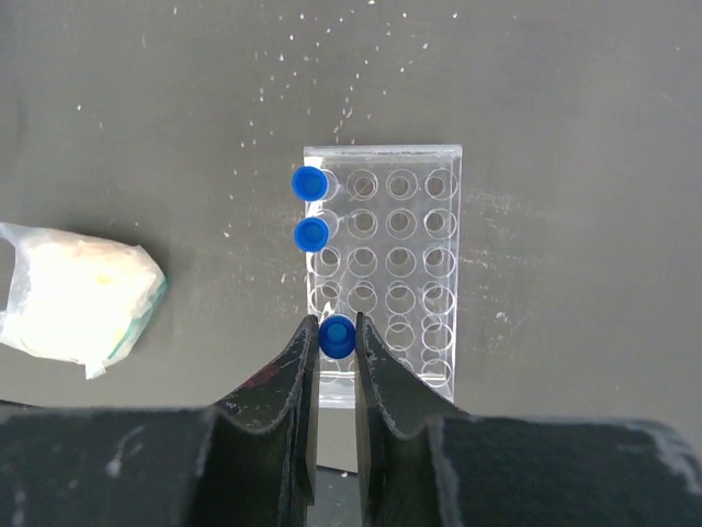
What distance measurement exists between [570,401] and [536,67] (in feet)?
0.62

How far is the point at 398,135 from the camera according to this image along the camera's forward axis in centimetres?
23.5

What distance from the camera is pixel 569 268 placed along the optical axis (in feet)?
0.78

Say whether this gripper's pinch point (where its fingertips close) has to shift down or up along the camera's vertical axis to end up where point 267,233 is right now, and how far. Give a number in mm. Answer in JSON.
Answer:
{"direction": "up", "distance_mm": 40}

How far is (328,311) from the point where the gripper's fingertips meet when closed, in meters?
0.10

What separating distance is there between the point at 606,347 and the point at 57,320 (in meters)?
0.31

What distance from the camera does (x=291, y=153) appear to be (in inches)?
9.47

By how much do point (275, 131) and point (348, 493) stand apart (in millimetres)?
224

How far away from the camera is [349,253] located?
247 millimetres

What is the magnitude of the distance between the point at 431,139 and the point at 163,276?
6.68 inches

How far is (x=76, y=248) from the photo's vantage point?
0.23 metres

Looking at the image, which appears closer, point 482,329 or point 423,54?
point 423,54

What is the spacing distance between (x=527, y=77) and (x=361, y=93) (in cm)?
8.8

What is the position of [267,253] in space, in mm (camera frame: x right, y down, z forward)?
(-49, -8, 251)

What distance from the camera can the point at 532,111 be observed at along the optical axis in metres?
0.23

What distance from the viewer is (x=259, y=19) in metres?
0.23

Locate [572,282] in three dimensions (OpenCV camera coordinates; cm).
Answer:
(12.4, 0.9, 24.0)

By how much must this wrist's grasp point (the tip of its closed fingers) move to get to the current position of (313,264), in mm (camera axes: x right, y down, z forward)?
(-18, -22, 100)

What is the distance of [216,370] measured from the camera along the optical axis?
0.869 ft

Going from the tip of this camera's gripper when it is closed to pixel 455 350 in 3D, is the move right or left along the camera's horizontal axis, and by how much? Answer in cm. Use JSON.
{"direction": "right", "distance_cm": 6.5}

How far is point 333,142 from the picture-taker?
0.780ft

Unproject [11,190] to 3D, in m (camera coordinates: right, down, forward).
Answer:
(-0.205, -0.046, 0.257)

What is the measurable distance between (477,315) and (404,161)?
97 millimetres
